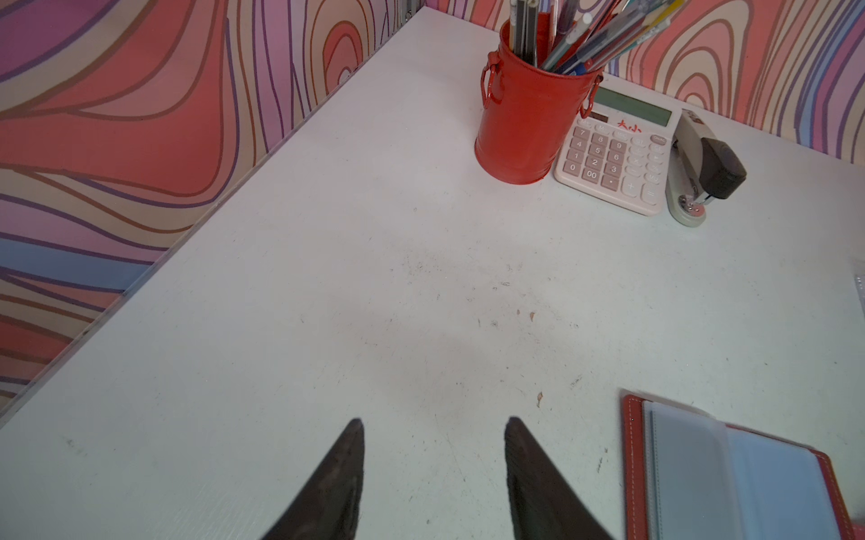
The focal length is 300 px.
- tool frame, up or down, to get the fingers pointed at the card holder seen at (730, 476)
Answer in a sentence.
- In the gripper's own frame, pointing straight at the card holder seen at (730, 476) requires the gripper to move down.
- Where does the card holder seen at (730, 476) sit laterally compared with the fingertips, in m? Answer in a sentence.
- Seen from the wrist camera, the card holder seen at (730, 476) is offset from the fingertips by 0.212 m to the right.
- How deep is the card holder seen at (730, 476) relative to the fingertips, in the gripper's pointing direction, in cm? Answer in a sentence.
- Ignoring sideways offset, the card holder seen at (730, 476) is ahead of the fingertips along the gripper's pointing direction by 6.6 cm.
